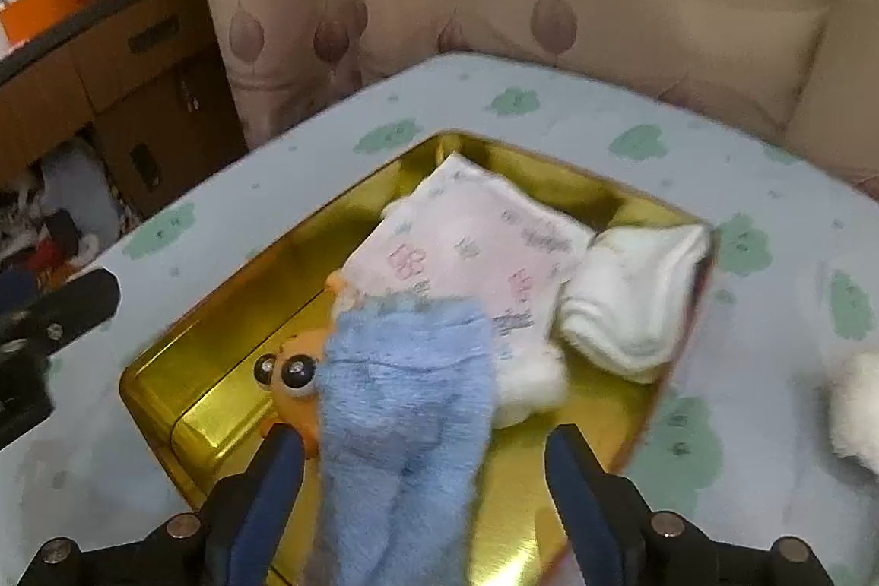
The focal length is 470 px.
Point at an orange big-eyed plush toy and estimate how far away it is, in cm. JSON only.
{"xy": [288, 373], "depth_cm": 16.5}
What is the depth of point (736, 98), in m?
0.329
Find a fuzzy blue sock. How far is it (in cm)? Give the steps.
Location: (407, 370)
Opposite edges: (320, 454), (479, 466)
Apparent size = √((479 − 320)² + (466 − 454)²) = 159 px
Physical size ≈ 5.0 cm
Depth = focal length × physical size / apparent size = 470 × 5.0 / 159 = 14.8 cm
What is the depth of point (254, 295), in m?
0.213
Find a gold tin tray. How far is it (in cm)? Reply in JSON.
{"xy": [191, 394], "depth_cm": 20.2}
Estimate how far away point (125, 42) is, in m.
0.530
